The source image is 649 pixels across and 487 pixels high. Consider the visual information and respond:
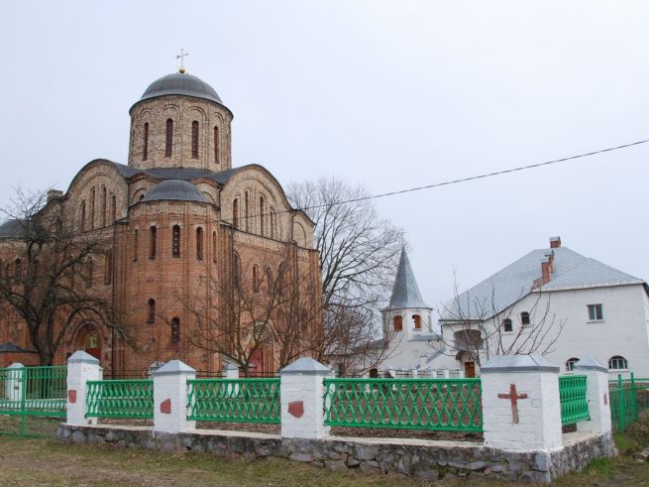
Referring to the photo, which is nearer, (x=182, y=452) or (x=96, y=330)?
(x=182, y=452)

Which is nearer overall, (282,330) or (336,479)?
(336,479)

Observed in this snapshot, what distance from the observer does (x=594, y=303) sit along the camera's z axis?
3157 cm

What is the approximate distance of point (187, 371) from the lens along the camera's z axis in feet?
34.0

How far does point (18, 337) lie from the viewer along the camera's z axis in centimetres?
2869

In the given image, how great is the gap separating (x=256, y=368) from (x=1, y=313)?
10311 mm

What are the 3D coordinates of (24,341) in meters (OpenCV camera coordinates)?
(-12.85, 4.20, 28.68)

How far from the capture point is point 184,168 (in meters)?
30.6

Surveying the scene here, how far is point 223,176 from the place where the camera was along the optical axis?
30.4 m

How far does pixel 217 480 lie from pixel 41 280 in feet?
59.4

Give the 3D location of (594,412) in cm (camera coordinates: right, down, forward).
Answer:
(385, 241, 1002)

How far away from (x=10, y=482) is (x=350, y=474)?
157 inches

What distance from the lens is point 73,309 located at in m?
25.3

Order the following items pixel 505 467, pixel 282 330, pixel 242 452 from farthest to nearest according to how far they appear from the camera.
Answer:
1. pixel 282 330
2. pixel 242 452
3. pixel 505 467

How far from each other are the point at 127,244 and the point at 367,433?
1929 centimetres

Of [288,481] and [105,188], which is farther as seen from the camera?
[105,188]

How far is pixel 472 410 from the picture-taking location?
26.3 ft

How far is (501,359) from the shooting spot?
793 centimetres

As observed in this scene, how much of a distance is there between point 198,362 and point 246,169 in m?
9.85

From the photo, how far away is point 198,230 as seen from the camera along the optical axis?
2650cm

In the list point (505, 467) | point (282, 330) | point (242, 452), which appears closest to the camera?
point (505, 467)

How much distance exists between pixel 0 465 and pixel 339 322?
377 inches

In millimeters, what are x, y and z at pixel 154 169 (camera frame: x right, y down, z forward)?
(-7693, -3354, 30458)
